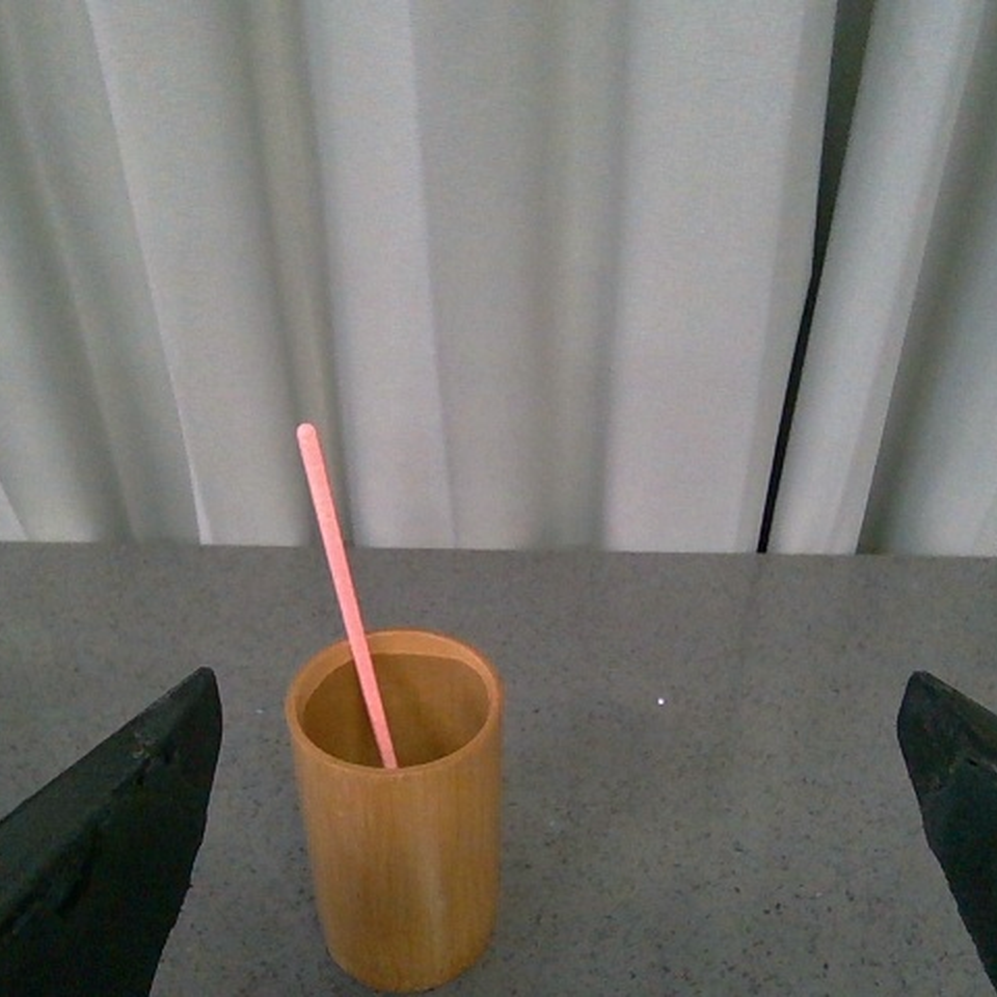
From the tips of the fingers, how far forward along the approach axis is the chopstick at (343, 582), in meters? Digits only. 0.19
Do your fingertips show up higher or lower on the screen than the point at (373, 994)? higher
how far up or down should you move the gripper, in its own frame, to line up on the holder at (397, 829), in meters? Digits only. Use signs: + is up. -0.17
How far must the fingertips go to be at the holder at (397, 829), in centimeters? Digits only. 21
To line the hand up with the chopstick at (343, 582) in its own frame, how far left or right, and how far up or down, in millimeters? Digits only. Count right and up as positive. -62, -120
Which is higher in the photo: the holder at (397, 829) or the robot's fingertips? the robot's fingertips
